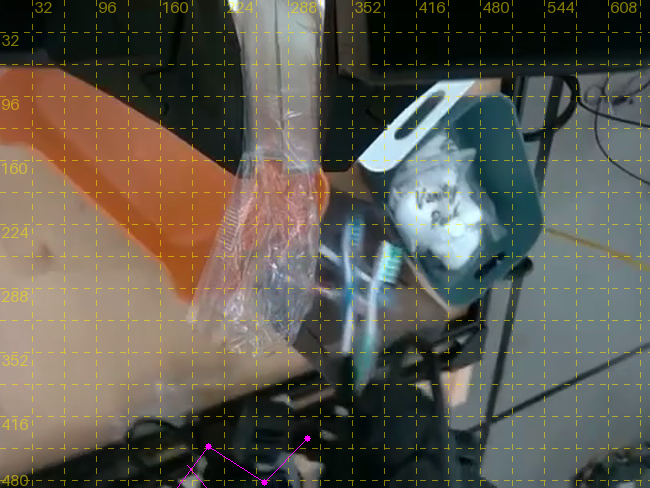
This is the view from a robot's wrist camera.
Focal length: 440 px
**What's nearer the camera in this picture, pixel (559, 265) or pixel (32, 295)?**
Pixel (32, 295), I think.

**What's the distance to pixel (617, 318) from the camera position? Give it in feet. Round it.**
9 feet, roughly.

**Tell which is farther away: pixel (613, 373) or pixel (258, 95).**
Pixel (613, 373) is further away.

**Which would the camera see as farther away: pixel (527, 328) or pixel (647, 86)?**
That's pixel (527, 328).

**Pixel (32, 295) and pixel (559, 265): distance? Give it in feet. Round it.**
roughly 8 feet

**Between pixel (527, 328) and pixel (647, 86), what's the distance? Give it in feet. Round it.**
4 feet or so.

